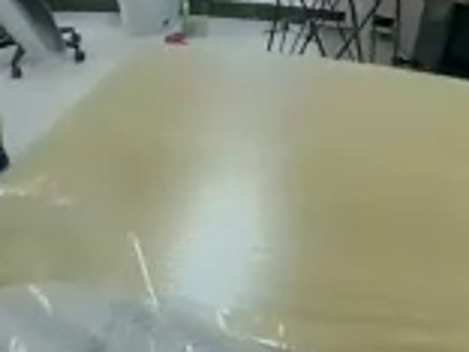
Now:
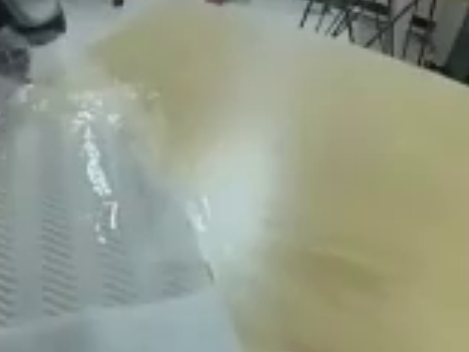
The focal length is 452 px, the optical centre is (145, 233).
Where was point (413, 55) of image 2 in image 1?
[382, 55]
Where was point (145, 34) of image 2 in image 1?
[113, 87]
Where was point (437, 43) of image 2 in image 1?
[401, 38]
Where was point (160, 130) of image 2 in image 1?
[164, 214]
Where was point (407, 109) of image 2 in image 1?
[433, 125]
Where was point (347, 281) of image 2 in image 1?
out of view
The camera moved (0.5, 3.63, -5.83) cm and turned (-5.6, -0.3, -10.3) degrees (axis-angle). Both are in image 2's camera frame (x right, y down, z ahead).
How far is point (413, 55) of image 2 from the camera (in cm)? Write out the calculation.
Same point in image 1: (382, 55)
Lens distortion: too large to triangulate
Depth by eye ≈ 232.5 cm
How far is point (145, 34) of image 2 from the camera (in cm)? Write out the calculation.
Same point in image 1: (113, 87)
Lens distortion: too large to triangulate
Depth by eye ≈ 40.4 cm
